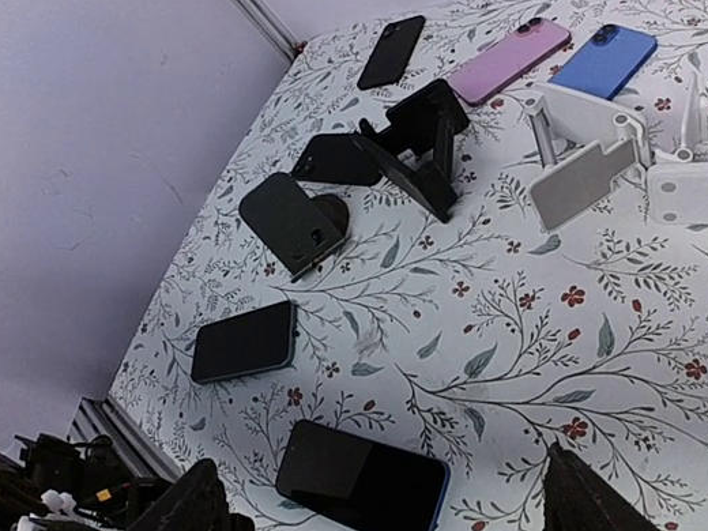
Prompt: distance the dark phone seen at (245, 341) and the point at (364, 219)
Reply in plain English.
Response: The distance is about 176 millimeters.

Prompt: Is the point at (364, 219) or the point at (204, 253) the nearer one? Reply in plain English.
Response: The point at (364, 219) is the nearer one.

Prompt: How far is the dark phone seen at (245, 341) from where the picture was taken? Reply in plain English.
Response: Maybe 473 millimeters.

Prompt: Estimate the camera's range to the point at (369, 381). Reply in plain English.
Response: 375 millimeters from the camera.

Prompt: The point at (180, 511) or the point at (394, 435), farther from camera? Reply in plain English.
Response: The point at (394, 435).

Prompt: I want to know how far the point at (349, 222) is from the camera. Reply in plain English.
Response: Roughly 483 millimeters.

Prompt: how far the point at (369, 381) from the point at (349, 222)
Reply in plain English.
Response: roughly 178 millimeters

